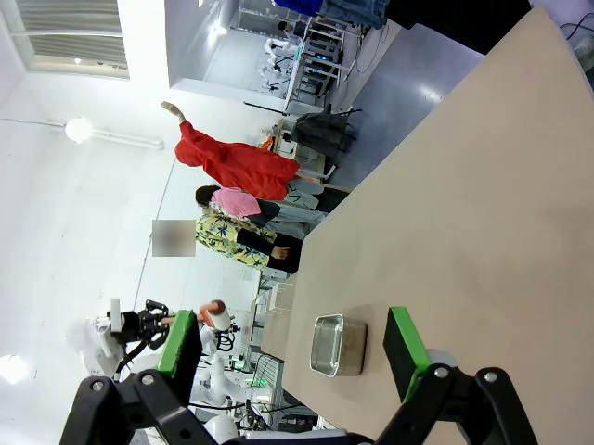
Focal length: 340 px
> What's the z-distance of point 518,207 from the camera?
(A) 0.18 meters (B) 0.58 meters (C) 1.02 meters (D) 0.33 meters
D
> What's the camera depth reading for point 210,62?
(A) 0.94 meters (B) 0.45 meters (C) 4.14 meters (D) 1.97 meters
C
> Between point 122,265 and point 210,62, what's the distance?
(A) 0.75 meters (B) 3.04 meters (C) 1.51 meters (D) 0.37 meters
B
> I want to know how far point 47,221 is from the camera.
(A) 0.81 meters (B) 1.77 meters (C) 3.88 meters (D) 8.50 meters
C
> Is distance camera to point 122,265 smaller than 9 meters?
(A) No (B) Yes
B
> Could you figure out which of point 177,298 and point 377,378 is farther away?
(A) point 377,378 (B) point 177,298
B
> How much distance lies between point 63,250 and point 177,298, point to point?
(A) 1.80 meters (B) 1.10 meters
A
